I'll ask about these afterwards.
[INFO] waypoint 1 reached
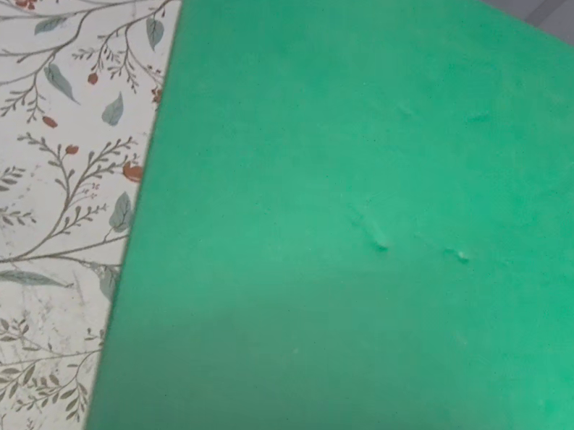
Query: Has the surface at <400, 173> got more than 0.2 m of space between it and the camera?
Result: no
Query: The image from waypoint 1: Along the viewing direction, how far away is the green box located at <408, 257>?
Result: I'd estimate 0.103 m.
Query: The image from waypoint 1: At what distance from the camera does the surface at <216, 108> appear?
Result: Depth: 0.105 m.
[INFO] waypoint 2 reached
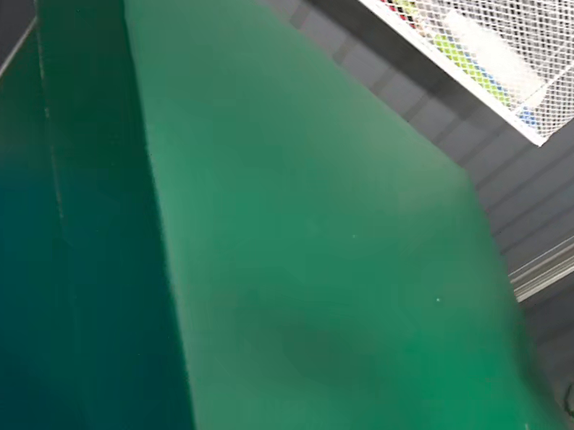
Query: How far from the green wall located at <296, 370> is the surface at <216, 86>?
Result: Straight line: 0.072 m.
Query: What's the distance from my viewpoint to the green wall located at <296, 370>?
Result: Somewhere near 0.103 m.
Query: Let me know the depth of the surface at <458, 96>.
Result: 0.563 m, roughly.
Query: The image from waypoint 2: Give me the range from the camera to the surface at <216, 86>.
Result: It's about 0.134 m away.
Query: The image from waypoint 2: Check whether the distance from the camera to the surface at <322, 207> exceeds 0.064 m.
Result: yes
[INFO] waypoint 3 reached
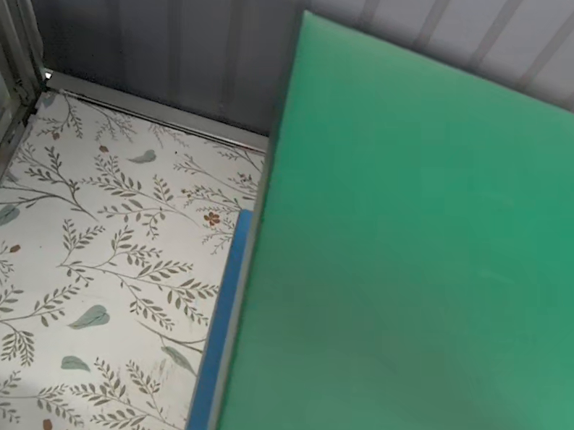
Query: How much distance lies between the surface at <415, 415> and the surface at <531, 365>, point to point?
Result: They're about 0.034 m apart.
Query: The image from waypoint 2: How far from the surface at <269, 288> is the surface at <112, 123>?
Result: Just about 0.048 m.
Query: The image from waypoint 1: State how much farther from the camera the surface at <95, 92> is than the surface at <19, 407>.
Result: 0.111 m behind.
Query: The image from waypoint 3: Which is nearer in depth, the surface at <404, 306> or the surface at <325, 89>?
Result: the surface at <404, 306>
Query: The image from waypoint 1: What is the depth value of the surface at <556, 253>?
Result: Depth: 0.119 m.
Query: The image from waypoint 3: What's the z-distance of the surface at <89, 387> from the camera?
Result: Approximately 0.414 m.
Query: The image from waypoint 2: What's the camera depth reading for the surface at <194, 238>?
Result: The surface at <194, 238> sits about 0.101 m away.
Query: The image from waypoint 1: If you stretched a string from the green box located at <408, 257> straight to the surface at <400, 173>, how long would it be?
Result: It comes to 0.020 m.
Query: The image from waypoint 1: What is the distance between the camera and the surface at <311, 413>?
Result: Roughly 0.083 m from the viewpoint.
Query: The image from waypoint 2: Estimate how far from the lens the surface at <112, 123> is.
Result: 0.116 m, roughly.
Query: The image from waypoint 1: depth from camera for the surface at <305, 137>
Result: Approximately 0.109 m.
